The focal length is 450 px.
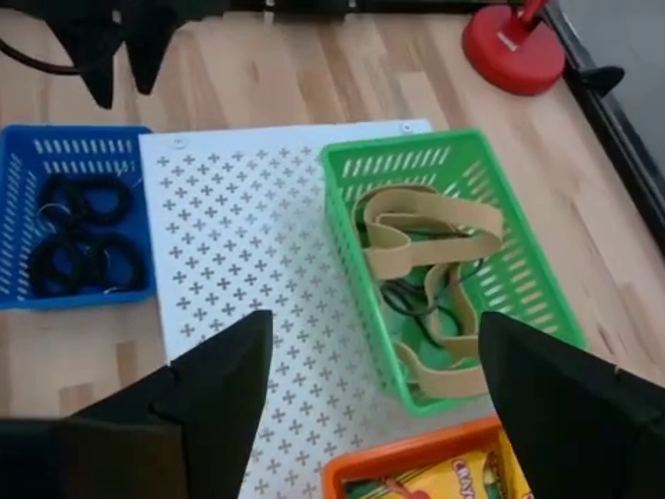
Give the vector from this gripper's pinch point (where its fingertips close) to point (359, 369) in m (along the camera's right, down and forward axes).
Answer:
(0.005, 0.052, 0.158)

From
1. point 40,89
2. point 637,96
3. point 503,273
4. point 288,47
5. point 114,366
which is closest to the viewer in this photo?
point 503,273

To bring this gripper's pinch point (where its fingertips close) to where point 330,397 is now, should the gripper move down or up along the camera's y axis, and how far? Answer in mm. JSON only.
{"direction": "down", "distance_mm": 65}

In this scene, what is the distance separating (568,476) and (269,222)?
24.2 centimetres

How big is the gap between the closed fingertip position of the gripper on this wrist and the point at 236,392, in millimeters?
42

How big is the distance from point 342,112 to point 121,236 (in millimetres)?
281

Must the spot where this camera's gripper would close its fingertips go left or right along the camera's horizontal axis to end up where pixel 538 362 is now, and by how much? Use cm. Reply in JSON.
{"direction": "right", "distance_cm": 2.6}

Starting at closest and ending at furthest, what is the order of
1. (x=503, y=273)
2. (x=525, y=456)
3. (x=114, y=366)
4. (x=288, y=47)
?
(x=525, y=456)
(x=503, y=273)
(x=114, y=366)
(x=288, y=47)

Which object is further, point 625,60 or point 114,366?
point 625,60

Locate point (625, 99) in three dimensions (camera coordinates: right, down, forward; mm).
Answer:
(1394, -715, 2124)

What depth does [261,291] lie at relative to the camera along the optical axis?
0.904 ft

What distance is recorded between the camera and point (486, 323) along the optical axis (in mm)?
102

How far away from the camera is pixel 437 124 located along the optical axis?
55.5 cm

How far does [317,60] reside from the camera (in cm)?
55.0

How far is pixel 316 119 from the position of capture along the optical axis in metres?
0.513

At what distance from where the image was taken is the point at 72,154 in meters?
0.381

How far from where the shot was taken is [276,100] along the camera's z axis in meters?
0.510

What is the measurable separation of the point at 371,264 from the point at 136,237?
250 mm

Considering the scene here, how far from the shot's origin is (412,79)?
576 millimetres

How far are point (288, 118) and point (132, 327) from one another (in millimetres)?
274

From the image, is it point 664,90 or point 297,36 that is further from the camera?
point 664,90

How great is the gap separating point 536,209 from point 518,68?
7.99 inches

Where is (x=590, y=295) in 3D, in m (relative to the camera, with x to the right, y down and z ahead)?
(0.292, 0.052, 0.504)

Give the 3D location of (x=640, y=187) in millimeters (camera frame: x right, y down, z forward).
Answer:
(399, -80, 577)

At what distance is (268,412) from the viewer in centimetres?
24.5

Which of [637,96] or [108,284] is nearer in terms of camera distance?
[108,284]

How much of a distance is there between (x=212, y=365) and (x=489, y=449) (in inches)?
8.53
